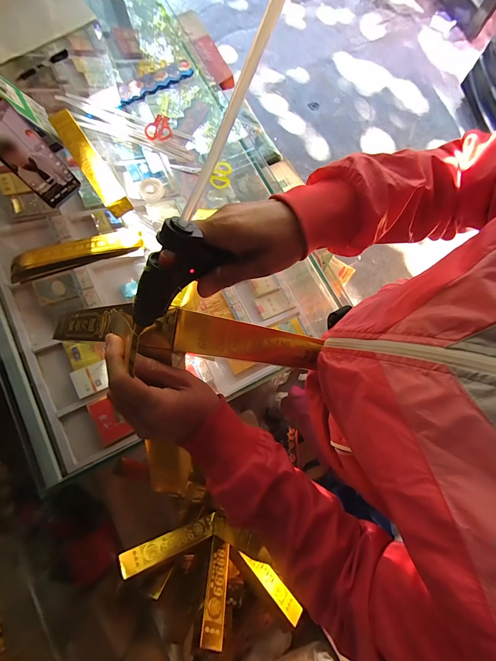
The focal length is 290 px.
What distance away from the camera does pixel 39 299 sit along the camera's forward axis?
0.552 metres

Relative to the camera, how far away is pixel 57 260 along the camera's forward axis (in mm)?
511

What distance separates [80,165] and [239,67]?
1532mm

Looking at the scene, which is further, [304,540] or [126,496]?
[126,496]

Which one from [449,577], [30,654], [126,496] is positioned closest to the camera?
[449,577]

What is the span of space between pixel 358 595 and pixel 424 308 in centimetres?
25.0

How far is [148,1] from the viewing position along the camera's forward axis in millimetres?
861

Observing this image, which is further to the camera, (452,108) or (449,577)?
(452,108)

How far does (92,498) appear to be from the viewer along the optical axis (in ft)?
2.278

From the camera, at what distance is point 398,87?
1459 millimetres

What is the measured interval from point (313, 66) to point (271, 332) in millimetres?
1866

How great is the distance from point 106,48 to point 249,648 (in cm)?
154.5

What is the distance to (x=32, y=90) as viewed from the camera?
2.280 feet

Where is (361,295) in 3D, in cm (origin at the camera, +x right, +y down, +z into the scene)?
(54.7, -16.8, 137.5)

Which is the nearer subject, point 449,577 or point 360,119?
point 449,577

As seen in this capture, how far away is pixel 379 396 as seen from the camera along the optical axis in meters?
0.223

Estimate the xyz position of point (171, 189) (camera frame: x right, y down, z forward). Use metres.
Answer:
(-0.191, -0.350, 0.710)

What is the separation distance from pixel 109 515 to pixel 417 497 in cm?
77.1

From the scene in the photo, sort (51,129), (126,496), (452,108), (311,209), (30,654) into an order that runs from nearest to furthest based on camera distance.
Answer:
(311,209)
(30,654)
(51,129)
(126,496)
(452,108)

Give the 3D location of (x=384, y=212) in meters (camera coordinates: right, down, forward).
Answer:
(0.118, -0.102, 0.248)

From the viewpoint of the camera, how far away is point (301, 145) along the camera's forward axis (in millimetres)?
1450

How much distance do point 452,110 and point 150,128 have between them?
167.9 centimetres

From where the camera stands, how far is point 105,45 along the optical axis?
769 mm
